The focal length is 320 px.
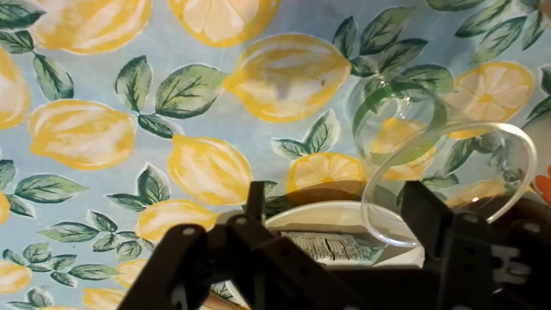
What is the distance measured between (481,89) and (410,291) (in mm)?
239

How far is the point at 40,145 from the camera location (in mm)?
253

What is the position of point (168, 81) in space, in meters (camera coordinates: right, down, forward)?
(-0.080, -0.056, 0.231)

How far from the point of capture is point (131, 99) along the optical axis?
0.24 meters

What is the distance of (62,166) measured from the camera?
26.8 cm

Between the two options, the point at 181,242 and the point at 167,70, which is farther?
the point at 167,70

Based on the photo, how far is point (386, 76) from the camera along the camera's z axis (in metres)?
0.25

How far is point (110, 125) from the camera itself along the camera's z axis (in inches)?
9.76

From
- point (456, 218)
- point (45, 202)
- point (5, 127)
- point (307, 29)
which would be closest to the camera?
point (456, 218)

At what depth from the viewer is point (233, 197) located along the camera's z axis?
0.31 m

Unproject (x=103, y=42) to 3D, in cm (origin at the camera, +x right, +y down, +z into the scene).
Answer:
(-11.6, -7.6, 21.0)

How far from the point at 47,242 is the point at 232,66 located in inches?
10.71

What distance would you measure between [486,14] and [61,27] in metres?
0.29

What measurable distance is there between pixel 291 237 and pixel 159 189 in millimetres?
138

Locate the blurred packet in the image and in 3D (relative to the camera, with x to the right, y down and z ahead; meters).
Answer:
(327,248), at (0.051, 0.093, 0.324)

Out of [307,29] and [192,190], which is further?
[192,190]

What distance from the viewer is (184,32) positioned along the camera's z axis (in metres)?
0.21

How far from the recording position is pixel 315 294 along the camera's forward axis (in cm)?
7.5
